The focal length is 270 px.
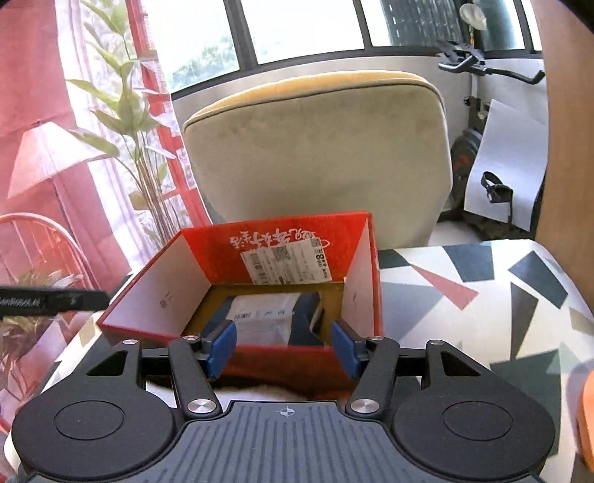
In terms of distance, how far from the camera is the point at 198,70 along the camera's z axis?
1430 mm

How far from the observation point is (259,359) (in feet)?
0.686

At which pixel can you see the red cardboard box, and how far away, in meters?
[304, 357], 0.195 meters

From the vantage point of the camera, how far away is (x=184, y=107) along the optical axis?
145.2 centimetres

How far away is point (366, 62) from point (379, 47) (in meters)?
0.182

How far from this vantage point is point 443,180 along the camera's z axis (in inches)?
16.50

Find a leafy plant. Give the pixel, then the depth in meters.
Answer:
(123, 97), 0.572 meters

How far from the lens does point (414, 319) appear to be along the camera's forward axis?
0.349m

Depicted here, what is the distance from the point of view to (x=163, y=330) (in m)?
0.367

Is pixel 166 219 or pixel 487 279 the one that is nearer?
pixel 487 279

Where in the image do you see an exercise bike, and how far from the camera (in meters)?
[483,67], 0.770 meters

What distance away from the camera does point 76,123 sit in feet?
1.482

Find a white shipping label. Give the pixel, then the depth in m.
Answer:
(286, 266), 0.429 m

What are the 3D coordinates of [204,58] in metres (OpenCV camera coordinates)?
(-0.508, -1.295, 1.382)

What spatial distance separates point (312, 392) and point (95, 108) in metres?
0.750

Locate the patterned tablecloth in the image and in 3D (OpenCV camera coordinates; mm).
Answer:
(464,297), at (272, 56, 351)

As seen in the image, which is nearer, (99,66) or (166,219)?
(99,66)

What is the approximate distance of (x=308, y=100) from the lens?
1.018ft

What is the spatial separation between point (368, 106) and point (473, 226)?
144.9cm

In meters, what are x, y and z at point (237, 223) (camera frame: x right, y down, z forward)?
(-0.070, -0.056, 0.415)

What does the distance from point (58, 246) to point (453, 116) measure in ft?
6.275

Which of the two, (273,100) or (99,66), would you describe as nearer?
(273,100)
